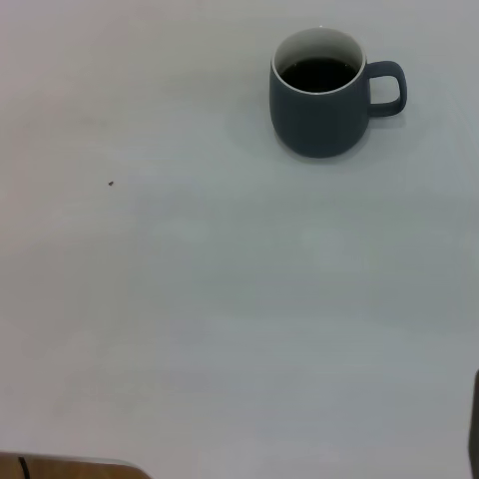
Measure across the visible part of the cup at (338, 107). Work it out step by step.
Physical span ≈ 11.1 cm
Opposite edges: (338, 31), (338, 155)
Apparent span = 155 - 31 = 124 px
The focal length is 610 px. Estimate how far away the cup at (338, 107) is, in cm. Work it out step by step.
Distance from the camera = focal length · physical span / apparent span = 610 · 11.1 / 124 = 54.6 cm
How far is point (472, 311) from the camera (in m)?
0.505
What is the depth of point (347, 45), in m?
0.548
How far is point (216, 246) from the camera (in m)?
0.534
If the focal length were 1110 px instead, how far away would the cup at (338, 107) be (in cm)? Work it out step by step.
Distance from the camera = focal length · physical span / apparent span = 1110 · 11.1 / 124 = 99.4 cm
